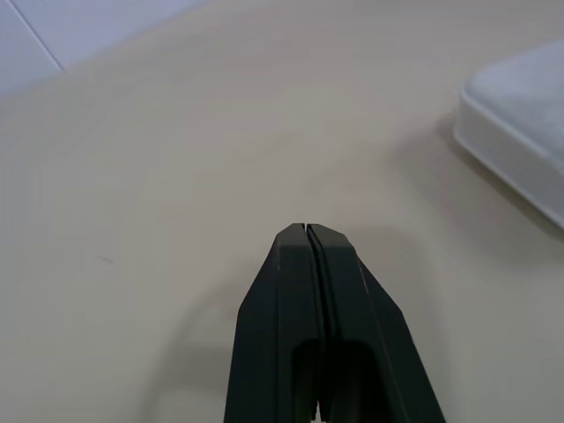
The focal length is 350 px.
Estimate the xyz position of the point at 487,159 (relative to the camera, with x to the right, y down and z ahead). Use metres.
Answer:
(0.087, -0.023, 0.146)

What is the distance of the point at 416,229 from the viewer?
0.14 meters

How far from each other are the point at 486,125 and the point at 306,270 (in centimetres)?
11.6

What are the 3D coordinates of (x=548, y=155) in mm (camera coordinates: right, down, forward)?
(92, -20, 119)

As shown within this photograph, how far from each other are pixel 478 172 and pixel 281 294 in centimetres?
12.7

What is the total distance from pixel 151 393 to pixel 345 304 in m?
0.09

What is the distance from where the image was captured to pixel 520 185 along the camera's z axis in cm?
13.4

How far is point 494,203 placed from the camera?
138 millimetres

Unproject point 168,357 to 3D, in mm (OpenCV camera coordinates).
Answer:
(-42, 53, 127)

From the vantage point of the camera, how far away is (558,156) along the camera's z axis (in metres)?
0.12

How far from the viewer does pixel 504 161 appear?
0.454 feet

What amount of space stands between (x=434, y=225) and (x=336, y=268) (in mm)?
86

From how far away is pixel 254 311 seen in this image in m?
0.06

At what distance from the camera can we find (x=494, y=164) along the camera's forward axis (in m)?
0.14

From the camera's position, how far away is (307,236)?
84 millimetres

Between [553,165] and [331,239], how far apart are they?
9.2cm

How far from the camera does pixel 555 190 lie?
12.0 centimetres
